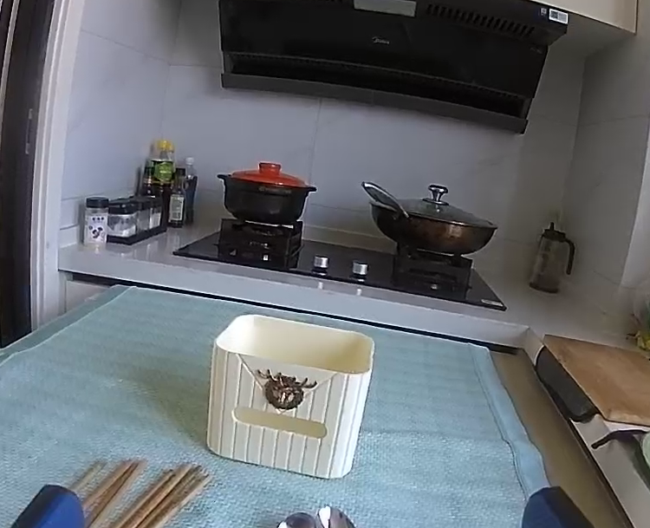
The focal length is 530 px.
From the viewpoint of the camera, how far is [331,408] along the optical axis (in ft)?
1.664

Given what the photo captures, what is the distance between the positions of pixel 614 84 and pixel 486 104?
369mm

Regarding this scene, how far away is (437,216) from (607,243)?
16.93 inches

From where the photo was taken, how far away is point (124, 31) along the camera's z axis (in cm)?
120.6

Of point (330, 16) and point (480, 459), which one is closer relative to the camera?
point (480, 459)

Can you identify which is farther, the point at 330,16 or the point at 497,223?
the point at 497,223

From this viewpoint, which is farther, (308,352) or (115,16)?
(115,16)

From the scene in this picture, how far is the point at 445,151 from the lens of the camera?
1532 millimetres

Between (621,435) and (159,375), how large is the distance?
614mm

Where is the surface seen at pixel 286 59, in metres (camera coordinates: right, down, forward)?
(-0.101, -0.571, 1.404)

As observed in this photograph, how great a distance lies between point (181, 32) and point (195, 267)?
2.928ft

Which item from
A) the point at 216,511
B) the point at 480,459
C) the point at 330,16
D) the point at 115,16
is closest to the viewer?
the point at 216,511

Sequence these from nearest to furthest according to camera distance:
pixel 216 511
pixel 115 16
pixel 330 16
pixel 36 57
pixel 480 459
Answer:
pixel 216 511
pixel 480 459
pixel 36 57
pixel 115 16
pixel 330 16

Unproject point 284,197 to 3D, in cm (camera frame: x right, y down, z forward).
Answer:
(-9.7, -16.3, 128.8)

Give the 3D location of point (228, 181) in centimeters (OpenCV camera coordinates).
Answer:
(-23.7, -20.7, 130.0)

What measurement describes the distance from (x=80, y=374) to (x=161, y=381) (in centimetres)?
11.6

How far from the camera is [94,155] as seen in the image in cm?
120.5

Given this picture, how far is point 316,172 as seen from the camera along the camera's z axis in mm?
1583

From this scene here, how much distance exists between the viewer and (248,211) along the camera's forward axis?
129.4 centimetres

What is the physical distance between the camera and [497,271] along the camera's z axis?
156.9 cm

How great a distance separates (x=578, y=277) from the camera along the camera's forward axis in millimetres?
1316

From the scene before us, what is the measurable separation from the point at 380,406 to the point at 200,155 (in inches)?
44.50

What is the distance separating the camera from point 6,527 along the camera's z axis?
0.354 m
